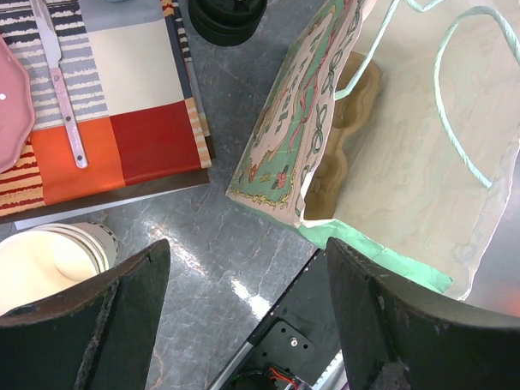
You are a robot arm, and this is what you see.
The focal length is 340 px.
lateral gap to the paper bag near <409, 205>	0.13 meters to the right.
axial distance tip to the paper bag near <409, 205>	0.09 meters.
